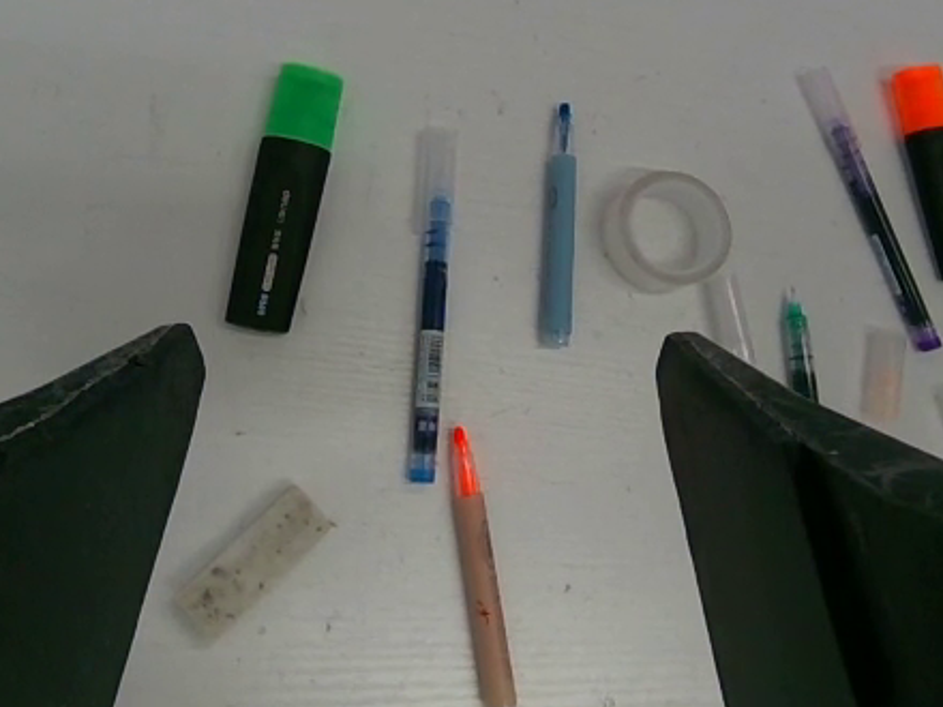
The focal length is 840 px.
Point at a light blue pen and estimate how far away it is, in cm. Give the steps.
Pixel: (560, 219)
Opposite edges: (554, 346), (566, 104)
Size in the image = √((566 - 554)² + (346 - 104)²) = 242 px
Real size ≈ 10.5 cm
Distance from the camera = focal length · real size / size in the image = 840 · 10.5 / 242 = 36.4 cm
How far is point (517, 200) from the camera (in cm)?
35.6
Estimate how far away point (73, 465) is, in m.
0.105
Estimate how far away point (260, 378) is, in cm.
31.6
